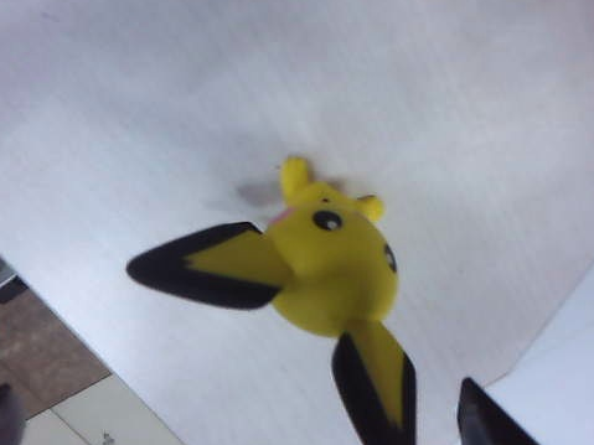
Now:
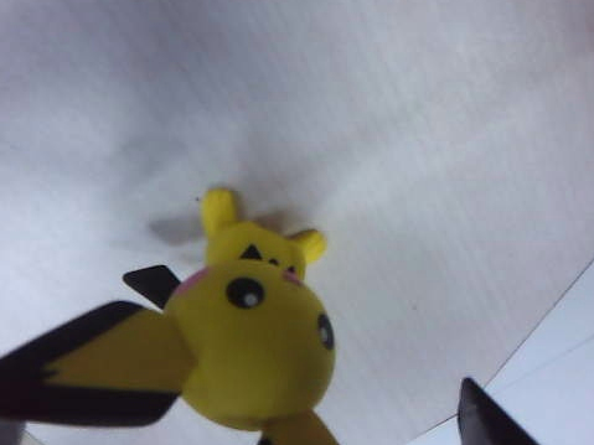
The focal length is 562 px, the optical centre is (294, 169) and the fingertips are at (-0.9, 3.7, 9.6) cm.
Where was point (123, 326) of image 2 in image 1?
[236, 240]
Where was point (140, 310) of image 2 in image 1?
[248, 230]
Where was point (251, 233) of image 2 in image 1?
[324, 189]
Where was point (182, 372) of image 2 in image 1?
[283, 274]
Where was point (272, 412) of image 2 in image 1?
[349, 316]
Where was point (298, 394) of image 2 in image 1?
[370, 304]
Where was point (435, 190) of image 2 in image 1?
[478, 162]
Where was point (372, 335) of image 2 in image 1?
[423, 295]
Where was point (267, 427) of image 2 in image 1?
[345, 327]
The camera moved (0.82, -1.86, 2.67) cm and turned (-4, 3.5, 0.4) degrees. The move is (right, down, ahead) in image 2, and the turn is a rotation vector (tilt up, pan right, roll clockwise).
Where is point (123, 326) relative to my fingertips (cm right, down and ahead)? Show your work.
In image 1: (236, 240)
Lens distortion: small
Without the rotation = (236, 240) rotated by (4, -3.5, -0.4) degrees = (202, 201)
Shift in y = 201 - 326 = -125 px
Pixels from centre = 201 - 169 = 32 px
Depth = (focal length * move down - pixels from centre * move ahead) / shift = (562 * (-1.86) - 32 * 2.67) / (-125) = (-1045.32 - 85.44) / (-125) = -1130.76 / (-125) = 9.0 cm
Right of the camera = (x - centre x) * depth / focal length = (123 - 294) * 9.0 / 562 = -2.7 cm
Down from the camera = (y - centre y) * depth / focal length = (326 - 169) * 9.0 / 562 = 2.5 cm
Offset = (right, down, depth) - fingertips = (-2.7, 2.5, 9.0) - (-0.9, 3.7, 9.6) = (-1.8, -1.2, -0.6) cm
Would the fingertips close on that exact spot? maybe
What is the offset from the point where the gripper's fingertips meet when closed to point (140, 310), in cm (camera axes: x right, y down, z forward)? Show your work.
In image 1: (248, 230)
Lens distortion: small
Without the rotation = (248, 230) rotated by (4, -3.5, -0.4) degrees = (214, 191)
Shift in y = 191 - 310 = -119 px
Pixels from centre = 191 - 169 = 22 px
Depth = (focal length * move down - pixels from centre * move ahead) / shift = (562 * (-1.86) - 22 * 2.67) / (-119) = (-1045.32 - 58.74) / (-119) = -1104.06 / (-119) = 9.3 cm
Right of the camera = (x - centre x) * depth / focal length = (140 - 294) * 9.3 / 562 = -2.5 cm
Down from the camera = (y - centre y) * depth / focal length = (310 - 169) * 9.3 / 562 = 2.3 cm
Offset = (right, down, depth) - fingertips = (-2.5, 2.3, 9.3) - (-0.9, 3.7, 9.6) = (-1.6, -1.4, -0.3) cm
Would the fingertips close on that exact spot? maybe
